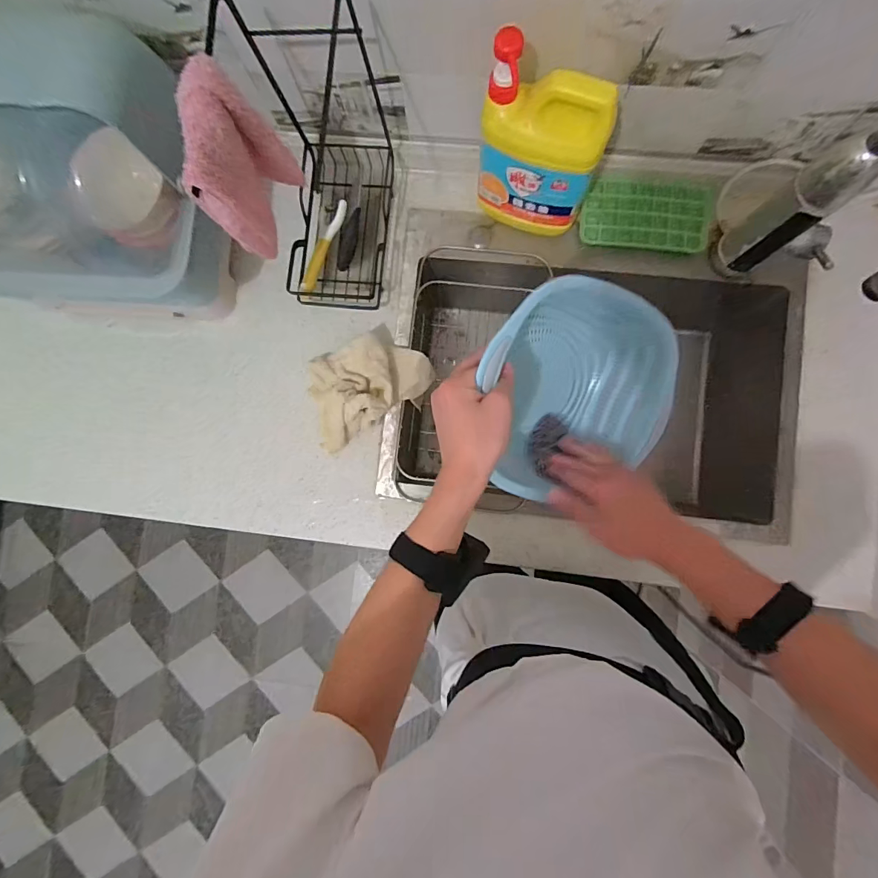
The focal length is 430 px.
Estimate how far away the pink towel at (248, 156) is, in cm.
45.2
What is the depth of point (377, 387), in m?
0.596
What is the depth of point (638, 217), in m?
0.620
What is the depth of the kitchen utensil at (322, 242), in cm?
63.0
